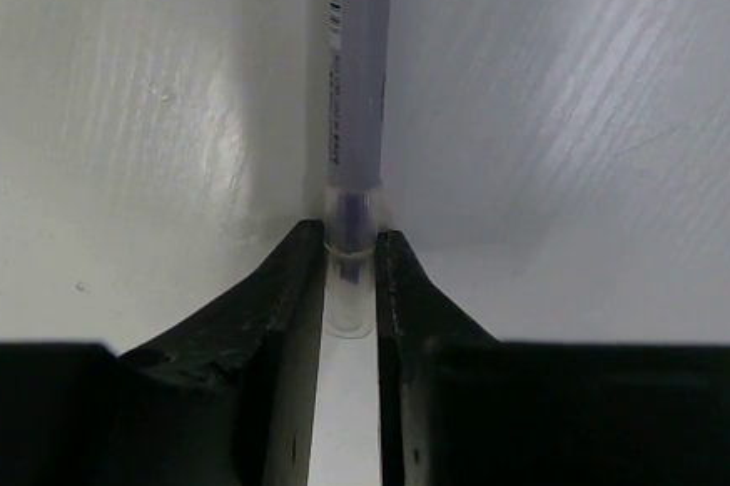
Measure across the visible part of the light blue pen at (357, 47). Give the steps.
Physical size ≈ 1.1 cm
Endpoints: (331, 46), (386, 49)
Apparent size = √((386 - 331)² + (49 - 46)²) = 55 px
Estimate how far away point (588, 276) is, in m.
0.159
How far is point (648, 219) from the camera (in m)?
0.152
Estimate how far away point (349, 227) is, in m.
0.147
